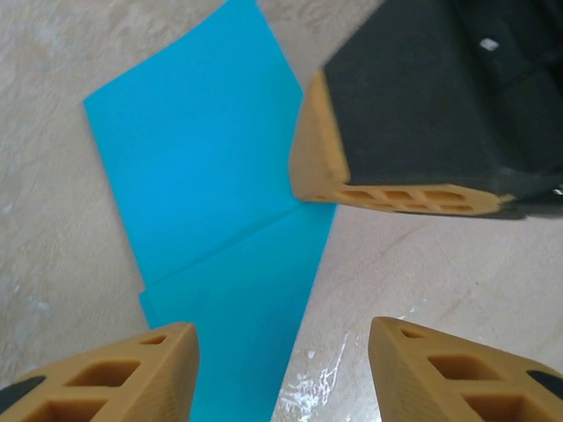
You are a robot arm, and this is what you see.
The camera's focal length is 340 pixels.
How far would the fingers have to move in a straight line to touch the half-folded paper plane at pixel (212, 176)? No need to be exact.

0.08 meters

